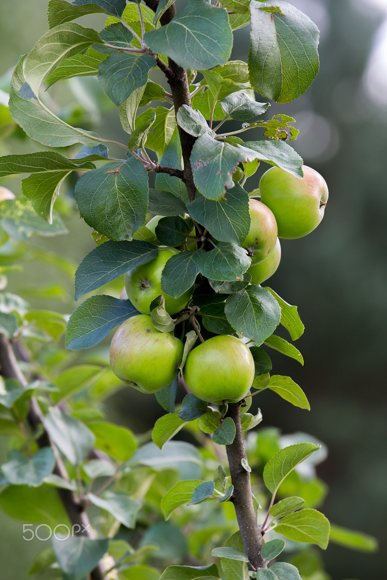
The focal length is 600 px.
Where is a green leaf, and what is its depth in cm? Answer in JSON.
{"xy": [43, 118], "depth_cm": 50.8}
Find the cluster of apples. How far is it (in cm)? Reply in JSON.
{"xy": [218, 352], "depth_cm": 49.5}
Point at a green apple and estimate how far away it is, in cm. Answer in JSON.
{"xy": [145, 355], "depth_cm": 49.4}
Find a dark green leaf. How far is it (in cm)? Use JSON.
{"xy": [111, 263], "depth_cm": 51.3}
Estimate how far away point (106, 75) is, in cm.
47.2
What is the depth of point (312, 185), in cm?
54.2
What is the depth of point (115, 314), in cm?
55.2
